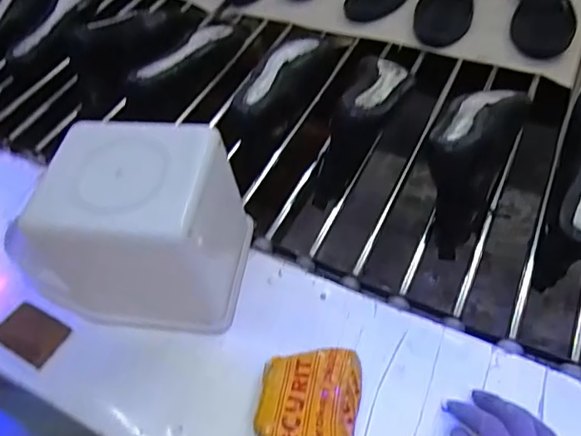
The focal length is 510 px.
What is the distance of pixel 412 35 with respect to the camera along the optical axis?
83.1 cm

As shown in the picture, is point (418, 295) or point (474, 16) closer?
point (418, 295)

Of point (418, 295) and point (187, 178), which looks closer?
point (187, 178)

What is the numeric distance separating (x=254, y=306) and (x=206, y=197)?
139 mm

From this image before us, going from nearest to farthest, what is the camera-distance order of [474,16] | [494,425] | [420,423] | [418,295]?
1. [494,425]
2. [420,423]
3. [418,295]
4. [474,16]

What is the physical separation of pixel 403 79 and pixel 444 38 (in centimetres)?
19.5

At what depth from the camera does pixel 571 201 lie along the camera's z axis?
547 millimetres

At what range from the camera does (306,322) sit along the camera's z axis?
50.6 cm

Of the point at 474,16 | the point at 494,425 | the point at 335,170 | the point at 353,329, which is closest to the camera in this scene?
the point at 494,425

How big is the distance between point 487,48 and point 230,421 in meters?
0.66

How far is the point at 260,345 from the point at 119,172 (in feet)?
0.68

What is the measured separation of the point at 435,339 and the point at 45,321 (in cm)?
39.6

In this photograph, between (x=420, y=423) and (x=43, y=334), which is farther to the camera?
(x=43, y=334)

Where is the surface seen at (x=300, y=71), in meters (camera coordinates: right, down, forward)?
(0.014, -0.210, 0.736)

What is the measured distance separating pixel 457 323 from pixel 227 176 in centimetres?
27.7

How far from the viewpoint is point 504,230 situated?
2.620 feet

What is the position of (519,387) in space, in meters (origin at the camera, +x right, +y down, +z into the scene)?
(0.203, 0.150, 0.454)

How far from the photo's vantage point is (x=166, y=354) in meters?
0.51

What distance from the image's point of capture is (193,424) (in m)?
0.46

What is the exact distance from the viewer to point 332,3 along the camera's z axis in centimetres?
90.5

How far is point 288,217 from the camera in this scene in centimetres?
63.8

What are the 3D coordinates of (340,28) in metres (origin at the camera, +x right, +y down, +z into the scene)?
(0.084, -0.321, 0.870)

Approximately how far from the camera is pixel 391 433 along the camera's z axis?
44.2cm
